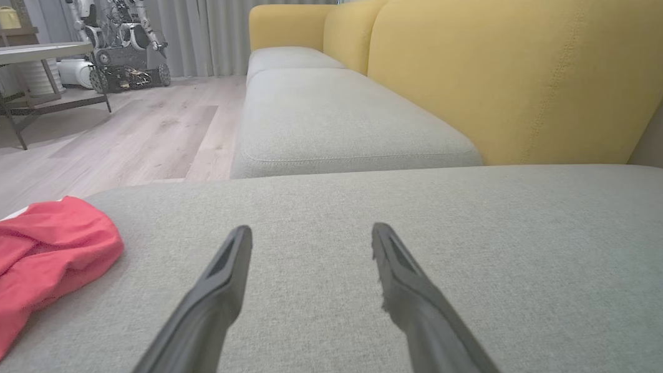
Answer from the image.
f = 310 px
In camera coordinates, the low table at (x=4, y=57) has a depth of 53 inches.
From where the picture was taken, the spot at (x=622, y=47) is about 23 inches away.
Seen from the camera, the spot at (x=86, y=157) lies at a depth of 55 inches.
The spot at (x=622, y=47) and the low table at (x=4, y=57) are 90 inches apart.
